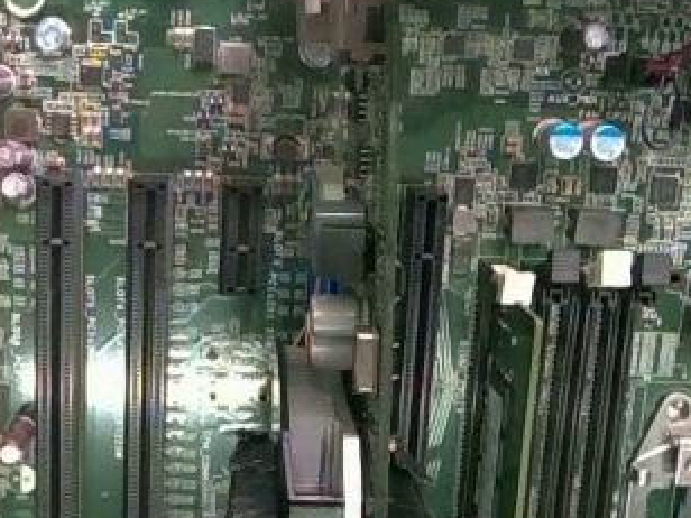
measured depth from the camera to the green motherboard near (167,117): 19.6 cm
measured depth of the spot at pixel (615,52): 20.3 cm
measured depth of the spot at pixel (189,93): 19.5 cm
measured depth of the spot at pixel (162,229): 20.0 cm
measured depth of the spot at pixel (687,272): 21.8 cm
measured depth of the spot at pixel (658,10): 20.1 cm
